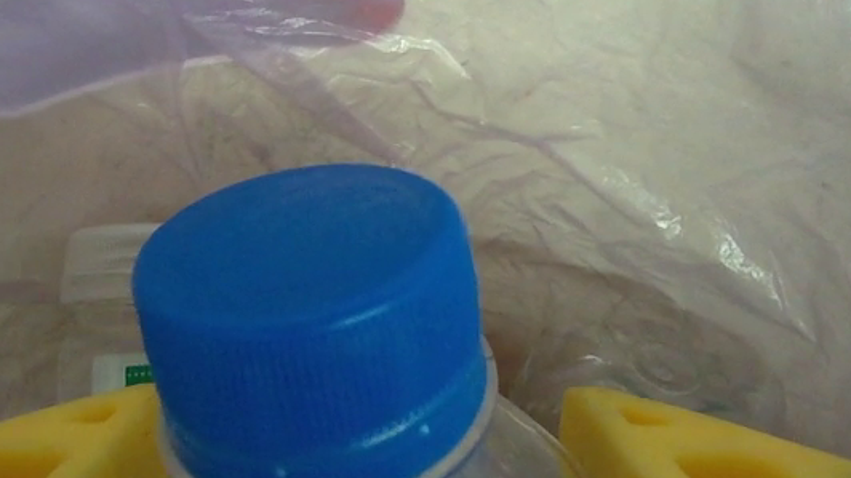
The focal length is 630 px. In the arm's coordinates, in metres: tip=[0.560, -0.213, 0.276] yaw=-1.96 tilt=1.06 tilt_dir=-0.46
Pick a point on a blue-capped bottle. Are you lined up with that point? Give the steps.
Blue-capped bottle: pixel (312, 326)
Going straight down, the gripper lands at: (365, 376)
Error right in the image: about -0.010 m
Error up in the image: about -0.005 m, after correcting for the viewing angle (in raw pixels, the point is above the landing spot)
Image right, in the arm's axes = (cos(yaw), sin(yaw)) = (cos(-1.96), sin(-1.96)) = (-0.379, -0.925)
Image up, in the arm's axes = (-sin(yaw), cos(yaw)) = (0.925, -0.379)
Move = error right * image right + error up * image up = -0.010 * (-0.379, -0.925) + (-0.005) * (0.925, -0.379) = (-0.001, 0.011) m
Target = tip + move = (0.560, -0.213) + (-0.001, 0.011) = (0.559, -0.202) m
Distance to move = sqrt((-0.001)^2 + 0.011^2) = 0.011 m
Lined up (within 0.02 m)? 0.011 < 0.02, so yes
